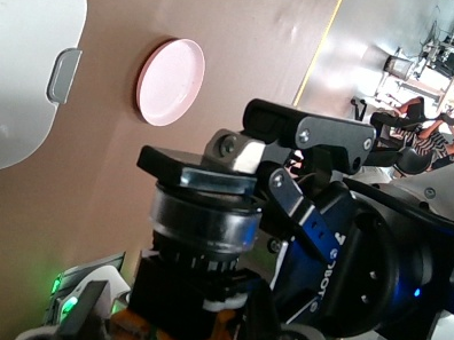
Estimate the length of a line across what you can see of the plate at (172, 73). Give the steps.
Actual span ~ 18.7 cm
Opposite edges: (149, 123), (190, 40)
Span in the image = sqrt((190 - 149)**2 + (123 - 40)**2) = 93 px
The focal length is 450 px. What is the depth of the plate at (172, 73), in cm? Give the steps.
Distance from the camera = focal length * actual span / span in the image = 450 * 18.7 / 93 = 90.5 cm
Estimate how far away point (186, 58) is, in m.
0.91
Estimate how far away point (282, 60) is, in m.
1.30
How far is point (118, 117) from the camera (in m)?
0.84
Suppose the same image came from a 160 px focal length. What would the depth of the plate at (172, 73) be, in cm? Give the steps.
Distance from the camera = focal length * actual span / span in the image = 160 * 18.7 / 93 = 32.2 cm
